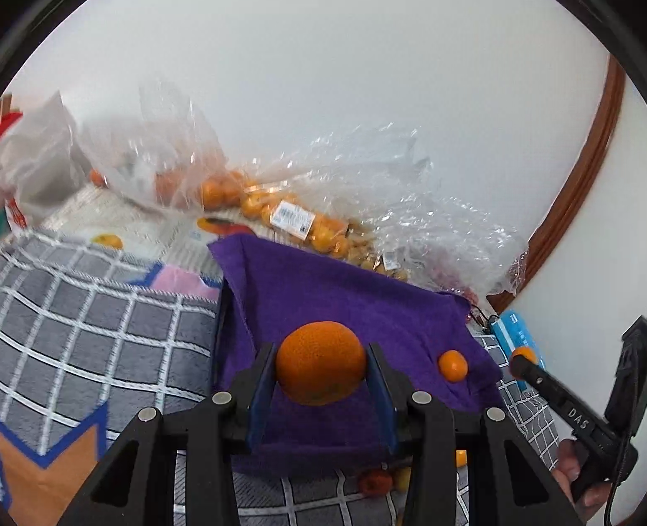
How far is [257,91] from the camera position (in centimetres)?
32.1

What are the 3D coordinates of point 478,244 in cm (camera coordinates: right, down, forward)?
(23.6, -3.2, 33.9)

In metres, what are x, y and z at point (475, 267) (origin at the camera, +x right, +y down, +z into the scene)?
(0.250, 0.002, 0.371)

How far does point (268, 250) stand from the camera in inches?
10.18

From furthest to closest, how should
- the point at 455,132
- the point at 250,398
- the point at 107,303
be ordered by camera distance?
the point at 455,132 → the point at 107,303 → the point at 250,398

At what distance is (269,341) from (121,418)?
0.446 ft

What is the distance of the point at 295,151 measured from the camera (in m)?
0.336

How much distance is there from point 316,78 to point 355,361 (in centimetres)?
39.5

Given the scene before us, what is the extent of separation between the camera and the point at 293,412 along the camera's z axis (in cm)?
16.1

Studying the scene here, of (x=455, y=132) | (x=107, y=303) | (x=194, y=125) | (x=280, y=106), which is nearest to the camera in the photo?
(x=107, y=303)

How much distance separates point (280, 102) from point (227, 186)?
156mm

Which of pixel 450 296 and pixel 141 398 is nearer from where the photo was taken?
pixel 141 398

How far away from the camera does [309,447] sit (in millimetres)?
121

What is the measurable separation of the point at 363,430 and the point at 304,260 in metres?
0.181

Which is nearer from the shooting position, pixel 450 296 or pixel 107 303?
pixel 107 303

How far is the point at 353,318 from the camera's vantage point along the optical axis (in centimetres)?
27.8

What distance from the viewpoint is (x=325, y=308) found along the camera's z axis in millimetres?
271

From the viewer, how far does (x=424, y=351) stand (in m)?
0.283

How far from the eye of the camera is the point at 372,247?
37.6 centimetres

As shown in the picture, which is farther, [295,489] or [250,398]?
[295,489]

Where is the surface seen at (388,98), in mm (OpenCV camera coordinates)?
(105, -272, 349)

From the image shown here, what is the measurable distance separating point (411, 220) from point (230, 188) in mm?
276

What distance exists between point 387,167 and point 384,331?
246 mm
